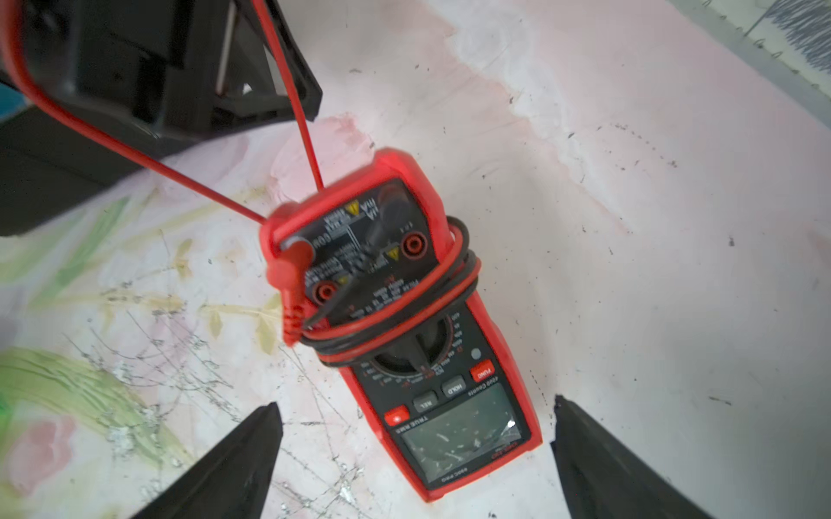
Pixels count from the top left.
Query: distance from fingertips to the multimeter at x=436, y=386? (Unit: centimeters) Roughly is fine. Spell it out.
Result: Five centimetres.
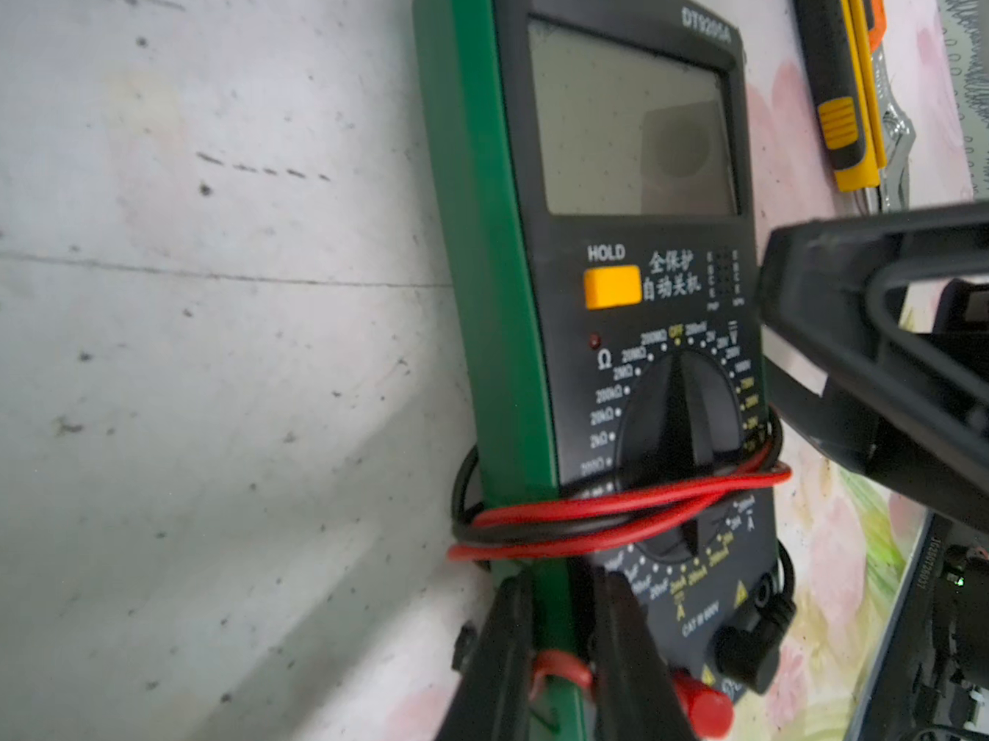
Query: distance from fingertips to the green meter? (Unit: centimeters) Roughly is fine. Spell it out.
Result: Ten centimetres.
